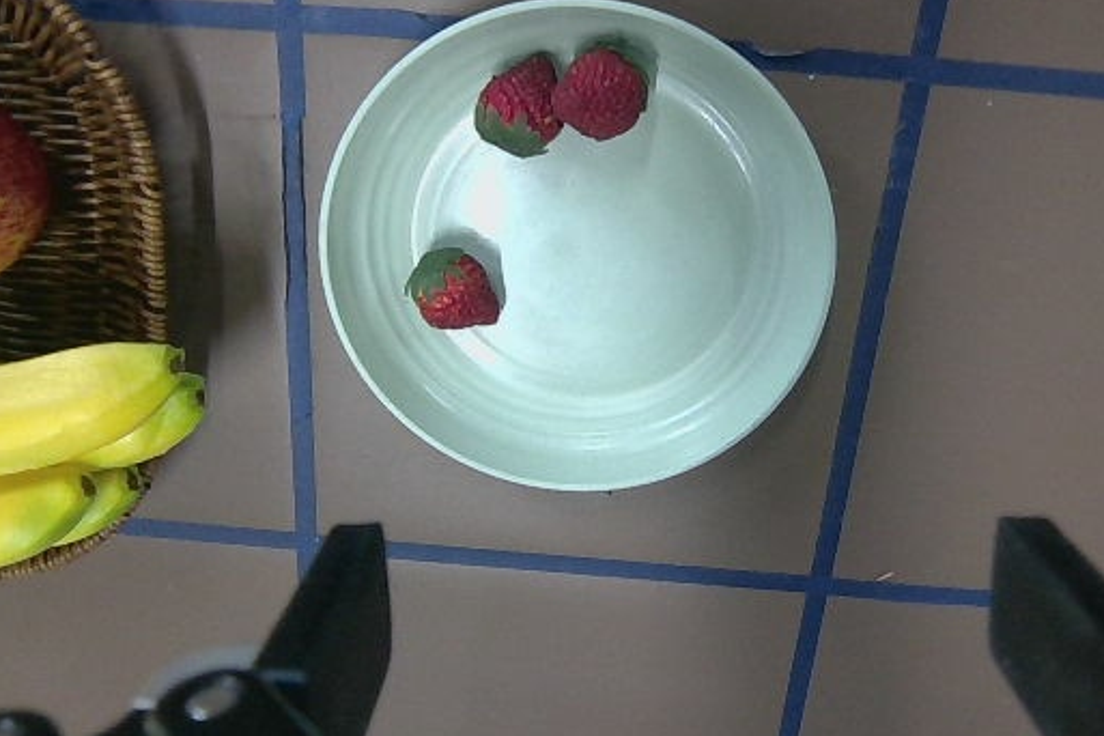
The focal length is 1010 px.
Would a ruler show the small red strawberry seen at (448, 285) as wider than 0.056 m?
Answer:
No.
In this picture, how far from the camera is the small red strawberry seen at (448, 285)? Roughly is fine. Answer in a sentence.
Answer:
It's 0.38 m away.
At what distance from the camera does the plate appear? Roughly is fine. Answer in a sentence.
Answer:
It's about 0.40 m away.
